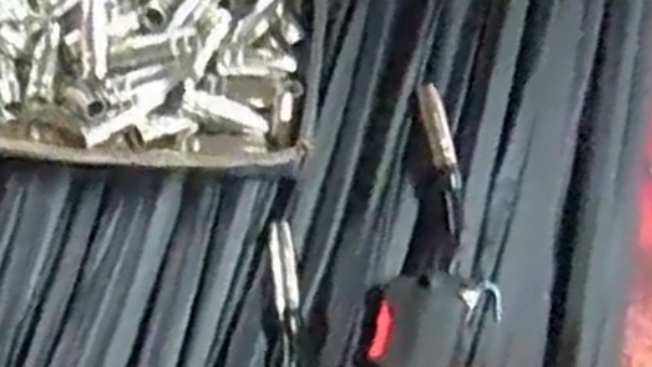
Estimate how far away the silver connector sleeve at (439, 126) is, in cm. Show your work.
Opposite edges: (425, 83), (447, 170)
True size ≈ 5.6 cm
Size in pixels = √((447 - 425)² + (170 - 83)²) = 90 px
Focal length ≈ 980 px
Distance from the camera = focal length × true size / size in pixels = 980 × 5.6 / 90 = 61.0 cm
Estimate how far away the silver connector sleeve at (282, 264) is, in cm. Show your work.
Opposite edges: (271, 221), (283, 319)
True size ≈ 6.0 cm
Size in pixels = √((283 - 271)² + (319 - 221)²) = 99 px
Distance from the camera = focal length × true size / size in pixels = 980 × 6.0 / 99 = 59.4 cm
